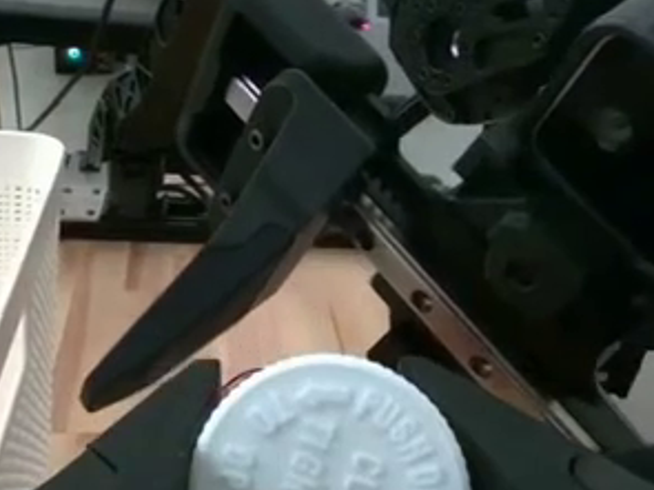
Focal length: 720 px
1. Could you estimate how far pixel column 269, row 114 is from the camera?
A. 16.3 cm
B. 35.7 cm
A
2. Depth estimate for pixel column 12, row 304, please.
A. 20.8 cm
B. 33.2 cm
A
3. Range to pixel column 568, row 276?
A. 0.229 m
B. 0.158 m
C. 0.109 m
B
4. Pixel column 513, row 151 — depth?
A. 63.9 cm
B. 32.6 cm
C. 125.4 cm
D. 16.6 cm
D
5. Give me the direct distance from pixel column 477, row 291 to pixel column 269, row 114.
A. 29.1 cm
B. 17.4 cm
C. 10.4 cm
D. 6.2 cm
D
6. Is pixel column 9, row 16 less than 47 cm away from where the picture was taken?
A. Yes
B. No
B
